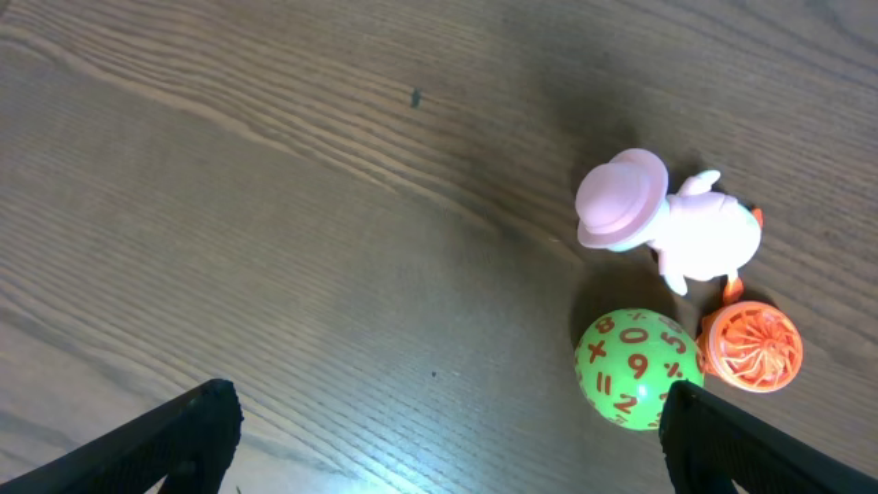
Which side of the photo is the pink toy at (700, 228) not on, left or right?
left
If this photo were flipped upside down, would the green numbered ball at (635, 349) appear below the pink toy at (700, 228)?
no
